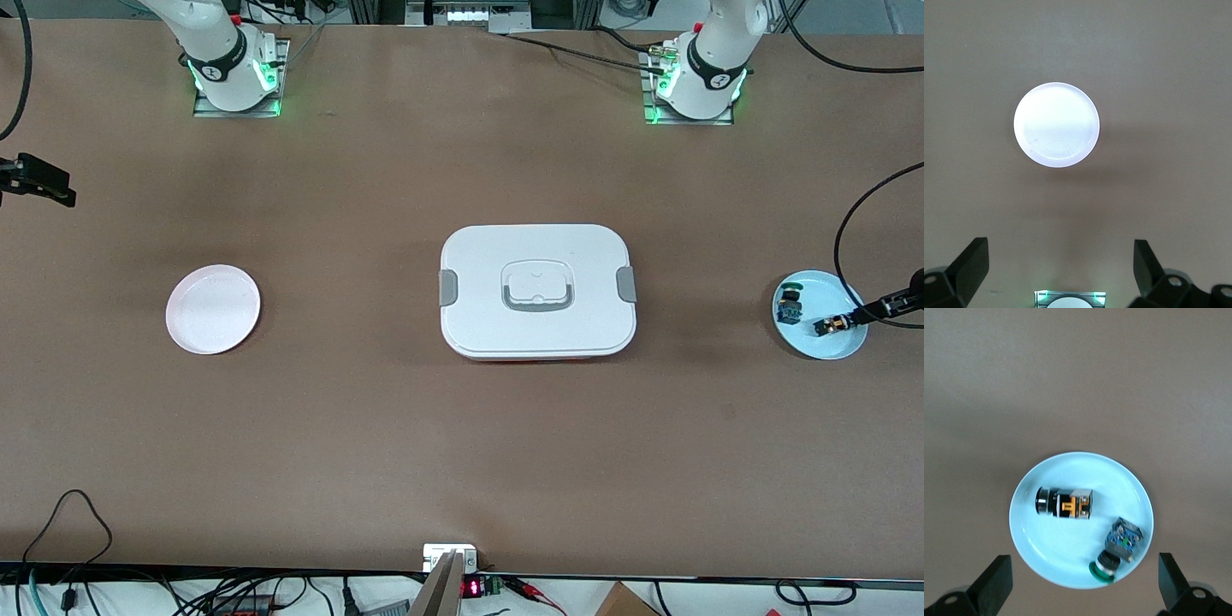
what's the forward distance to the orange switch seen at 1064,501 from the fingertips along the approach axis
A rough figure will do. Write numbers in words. Thirteen centimetres.
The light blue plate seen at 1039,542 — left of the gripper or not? Yes.
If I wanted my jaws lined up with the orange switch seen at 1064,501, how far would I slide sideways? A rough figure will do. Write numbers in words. Three centimetres left.
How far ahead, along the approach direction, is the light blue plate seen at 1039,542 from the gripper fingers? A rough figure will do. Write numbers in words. Seventeen centimetres.
